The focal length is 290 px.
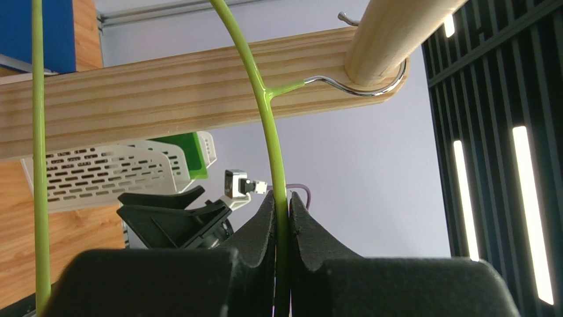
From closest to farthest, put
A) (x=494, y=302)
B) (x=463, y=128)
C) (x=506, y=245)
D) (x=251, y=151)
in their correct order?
(x=494, y=302) < (x=251, y=151) < (x=506, y=245) < (x=463, y=128)

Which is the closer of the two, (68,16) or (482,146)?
(68,16)

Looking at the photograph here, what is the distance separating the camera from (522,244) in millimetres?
1953

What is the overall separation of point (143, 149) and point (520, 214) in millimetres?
2395

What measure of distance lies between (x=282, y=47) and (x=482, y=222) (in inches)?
109.12

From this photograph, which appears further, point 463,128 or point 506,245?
point 463,128

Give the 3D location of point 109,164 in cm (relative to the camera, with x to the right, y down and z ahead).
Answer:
(-33.0, 0.7, 53.3)

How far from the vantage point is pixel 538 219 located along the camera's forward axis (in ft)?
5.749

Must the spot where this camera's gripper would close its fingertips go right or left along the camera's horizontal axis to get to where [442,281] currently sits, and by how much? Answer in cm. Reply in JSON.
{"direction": "right", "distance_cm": 1.8}

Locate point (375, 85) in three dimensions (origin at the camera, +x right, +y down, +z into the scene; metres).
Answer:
(0.054, -0.045, 0.169)

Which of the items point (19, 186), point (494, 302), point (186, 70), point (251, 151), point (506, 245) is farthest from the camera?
point (506, 245)

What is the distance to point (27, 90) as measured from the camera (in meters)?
0.178

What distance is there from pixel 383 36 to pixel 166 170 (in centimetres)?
50.5

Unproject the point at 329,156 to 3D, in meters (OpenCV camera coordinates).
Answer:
(0.131, -0.013, 0.850)

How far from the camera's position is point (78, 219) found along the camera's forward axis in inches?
25.31

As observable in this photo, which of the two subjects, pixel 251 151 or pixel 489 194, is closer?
pixel 251 151

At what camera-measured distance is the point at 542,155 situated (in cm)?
169.1

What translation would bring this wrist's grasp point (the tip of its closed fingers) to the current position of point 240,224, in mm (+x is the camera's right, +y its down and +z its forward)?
(-133, 170, 707)

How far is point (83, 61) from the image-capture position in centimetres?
73.5

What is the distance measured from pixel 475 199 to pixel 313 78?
276.6 centimetres

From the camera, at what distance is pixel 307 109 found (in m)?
0.173

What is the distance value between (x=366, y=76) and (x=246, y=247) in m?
0.118

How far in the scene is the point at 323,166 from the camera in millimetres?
851

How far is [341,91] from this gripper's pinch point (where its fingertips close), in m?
0.073

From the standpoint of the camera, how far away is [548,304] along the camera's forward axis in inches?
68.91

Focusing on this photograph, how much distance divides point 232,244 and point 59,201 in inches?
24.90

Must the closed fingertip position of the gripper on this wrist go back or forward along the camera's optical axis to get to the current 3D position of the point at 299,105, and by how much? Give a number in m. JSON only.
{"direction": "forward", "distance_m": 0.022}
